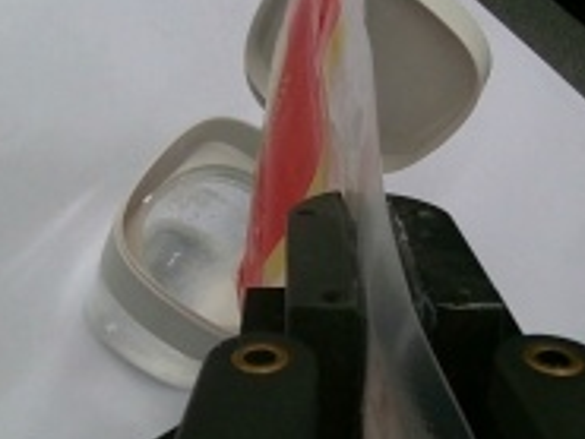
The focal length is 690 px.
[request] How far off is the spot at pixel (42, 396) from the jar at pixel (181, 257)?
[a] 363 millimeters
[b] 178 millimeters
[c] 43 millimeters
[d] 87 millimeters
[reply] [d]
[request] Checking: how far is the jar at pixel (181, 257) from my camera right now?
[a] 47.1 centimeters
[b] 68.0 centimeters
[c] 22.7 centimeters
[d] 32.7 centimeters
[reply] [d]
